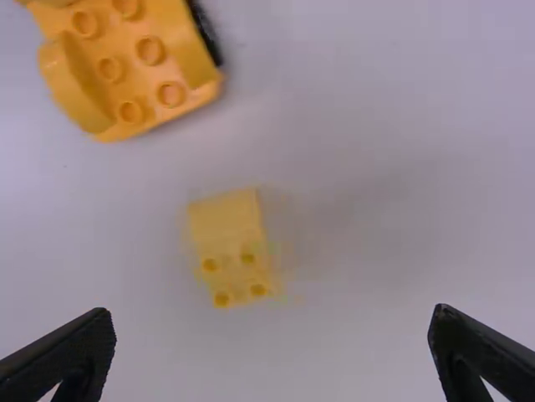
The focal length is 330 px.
the small yellow plastic brick horizontal side vs hand: Left.
